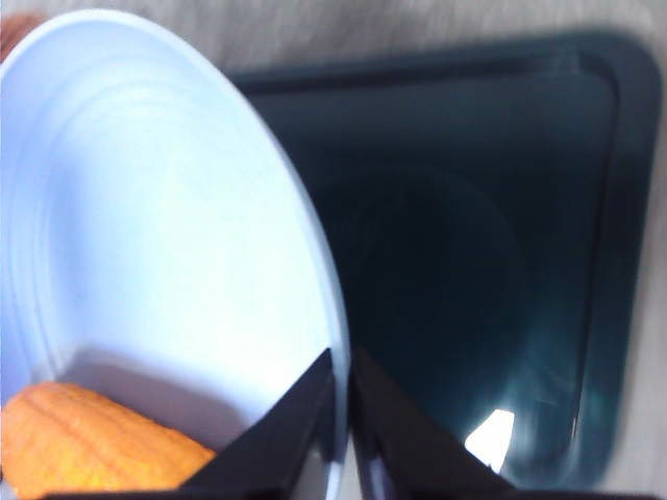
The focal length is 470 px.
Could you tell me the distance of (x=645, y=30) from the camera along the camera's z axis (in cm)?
16.1

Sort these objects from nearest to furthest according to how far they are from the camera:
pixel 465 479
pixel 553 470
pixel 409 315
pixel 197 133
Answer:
1. pixel 465 479
2. pixel 197 133
3. pixel 553 470
4. pixel 409 315

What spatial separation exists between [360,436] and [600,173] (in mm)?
127

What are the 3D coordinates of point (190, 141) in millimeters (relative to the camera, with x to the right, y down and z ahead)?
(-47, -33, 146)

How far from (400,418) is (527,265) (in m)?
0.111

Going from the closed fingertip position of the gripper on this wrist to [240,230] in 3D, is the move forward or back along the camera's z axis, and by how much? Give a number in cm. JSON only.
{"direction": "forward", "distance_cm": 2.5}

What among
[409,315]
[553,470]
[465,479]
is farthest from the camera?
[409,315]

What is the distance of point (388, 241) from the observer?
20.7 centimetres

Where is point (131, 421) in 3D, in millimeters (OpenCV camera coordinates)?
(-68, 56, 153)

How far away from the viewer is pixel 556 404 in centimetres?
16.7

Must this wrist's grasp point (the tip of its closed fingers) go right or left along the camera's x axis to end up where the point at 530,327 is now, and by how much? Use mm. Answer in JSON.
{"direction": "right", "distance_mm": 69}

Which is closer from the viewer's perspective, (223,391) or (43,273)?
(223,391)

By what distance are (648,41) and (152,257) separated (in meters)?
0.188

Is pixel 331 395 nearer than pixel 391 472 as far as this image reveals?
No

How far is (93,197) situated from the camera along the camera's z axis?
18.1 centimetres

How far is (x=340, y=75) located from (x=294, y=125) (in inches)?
1.32

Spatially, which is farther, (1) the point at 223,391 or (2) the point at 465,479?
(1) the point at 223,391

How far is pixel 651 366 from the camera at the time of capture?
0.503 ft

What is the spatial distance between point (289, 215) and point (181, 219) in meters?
0.045

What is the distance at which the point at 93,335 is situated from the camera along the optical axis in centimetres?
18.7

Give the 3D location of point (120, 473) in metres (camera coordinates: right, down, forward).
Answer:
(-0.064, 0.065, 0.136)

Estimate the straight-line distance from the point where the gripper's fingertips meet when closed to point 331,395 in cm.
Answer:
2.5

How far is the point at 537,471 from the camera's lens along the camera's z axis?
16.9cm

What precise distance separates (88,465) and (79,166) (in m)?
0.106

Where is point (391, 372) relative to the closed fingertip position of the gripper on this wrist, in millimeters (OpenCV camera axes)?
(20, 24, 80)

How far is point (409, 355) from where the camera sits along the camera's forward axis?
0.199 m

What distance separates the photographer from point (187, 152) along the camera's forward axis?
0.486 ft
